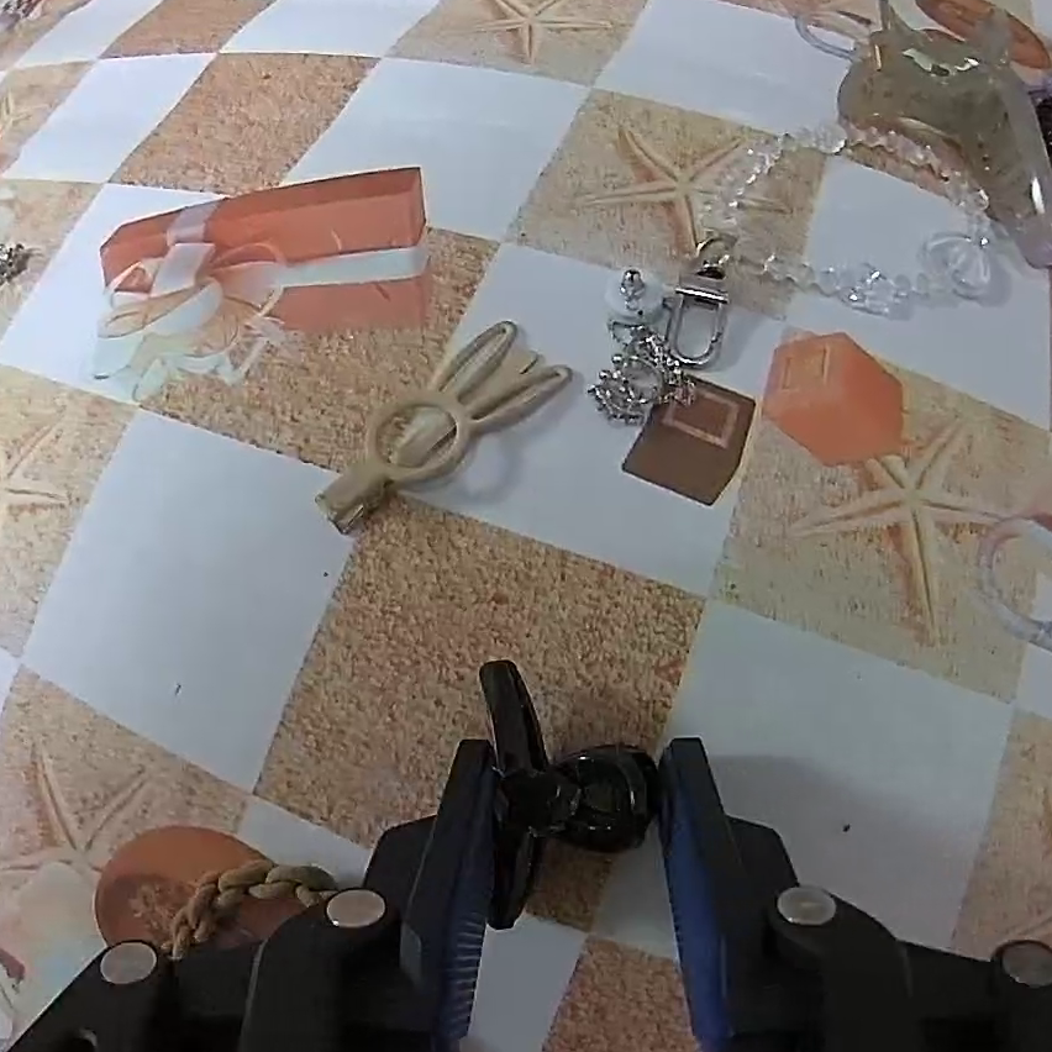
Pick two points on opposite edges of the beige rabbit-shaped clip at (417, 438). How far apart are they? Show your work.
True size ≈ 5.4 cm
Opposite edges: (321, 511), (533, 352)
Size in pixels = √((533 - 321)² + (511 - 352)²) = 265 px
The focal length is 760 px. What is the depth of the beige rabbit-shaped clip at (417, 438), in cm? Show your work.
Distance = focal length · true size / size in pixels = 760 · 5.4 / 265 = 15.5 cm
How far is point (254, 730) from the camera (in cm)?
13.2
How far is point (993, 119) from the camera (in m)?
0.151
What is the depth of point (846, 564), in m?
0.139
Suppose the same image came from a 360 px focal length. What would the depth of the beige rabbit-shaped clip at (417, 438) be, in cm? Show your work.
Distance = focal length · true size / size in pixels = 360 · 5.4 / 265 = 7.3 cm
